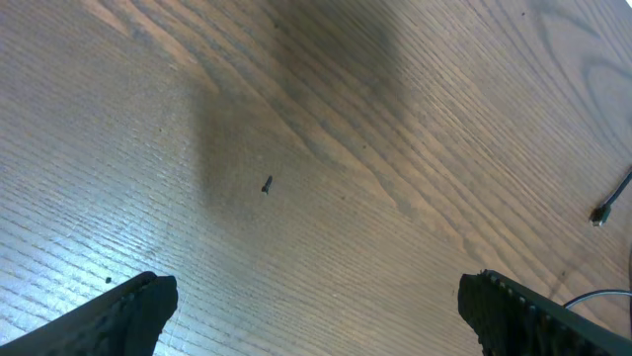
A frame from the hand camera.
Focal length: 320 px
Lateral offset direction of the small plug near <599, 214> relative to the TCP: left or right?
Right, no doubt.

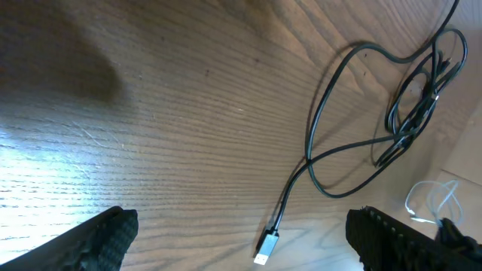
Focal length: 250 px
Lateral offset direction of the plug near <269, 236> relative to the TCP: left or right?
Right, no doubt.

